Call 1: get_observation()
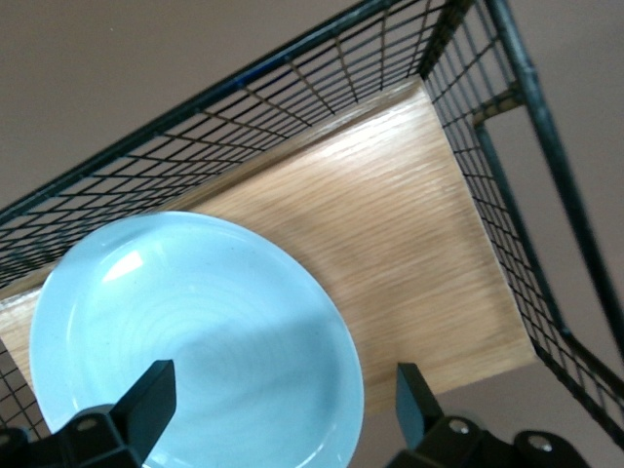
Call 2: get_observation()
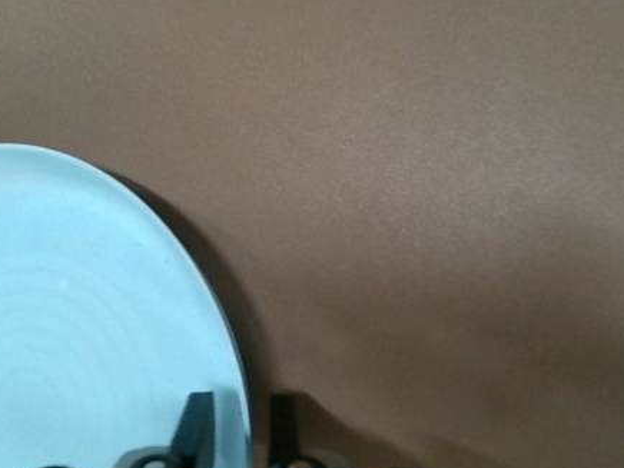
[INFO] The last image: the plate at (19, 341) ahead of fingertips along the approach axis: 0.029 m.
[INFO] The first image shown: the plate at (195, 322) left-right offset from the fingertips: 0.053 m to the left.
